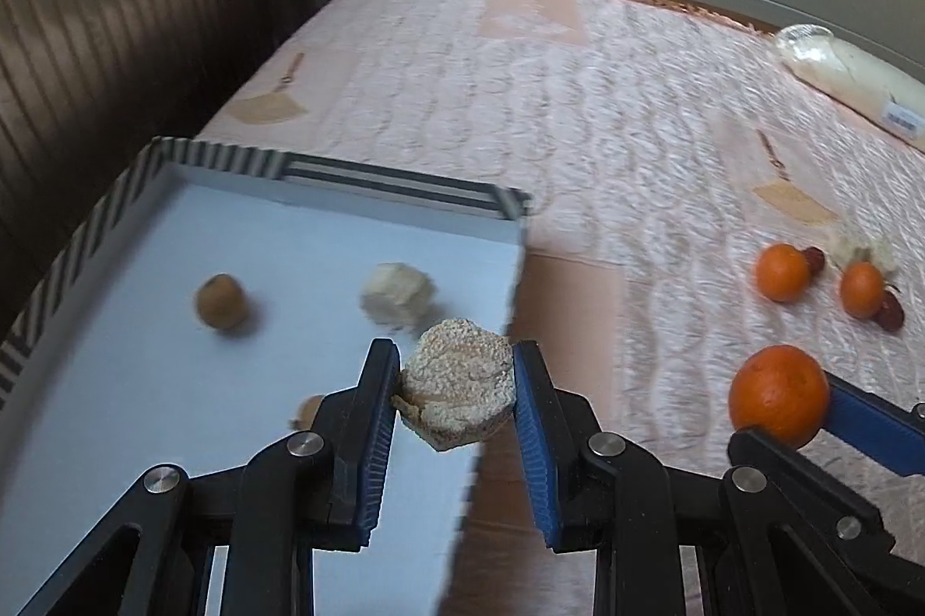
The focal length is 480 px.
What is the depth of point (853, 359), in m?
0.192
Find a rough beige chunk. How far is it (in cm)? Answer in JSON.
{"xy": [455, 399], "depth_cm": 10.6}
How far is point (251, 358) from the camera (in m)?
0.197
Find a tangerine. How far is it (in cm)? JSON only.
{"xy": [779, 392], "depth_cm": 10.7}
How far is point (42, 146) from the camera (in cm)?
26.2
